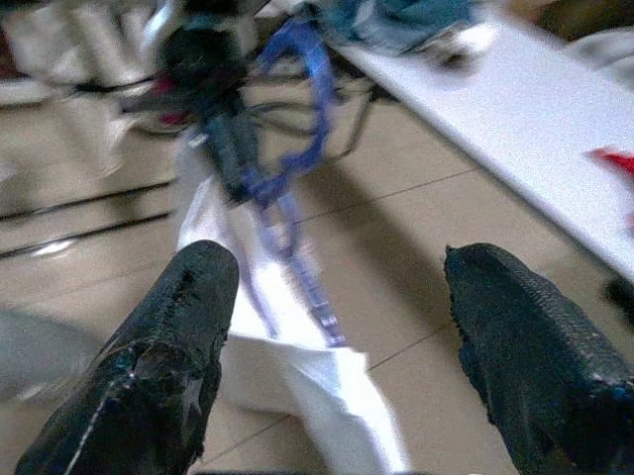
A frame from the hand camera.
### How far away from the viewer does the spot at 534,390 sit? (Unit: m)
Approximately 0.064 metres.

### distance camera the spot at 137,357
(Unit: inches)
Maybe 2.3 inches.

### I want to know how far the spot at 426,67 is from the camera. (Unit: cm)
Estimated at 76.2 centimetres.

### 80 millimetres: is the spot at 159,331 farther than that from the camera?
No.

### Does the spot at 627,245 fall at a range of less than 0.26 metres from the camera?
No.

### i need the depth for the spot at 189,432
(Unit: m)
Roughly 0.067 metres.

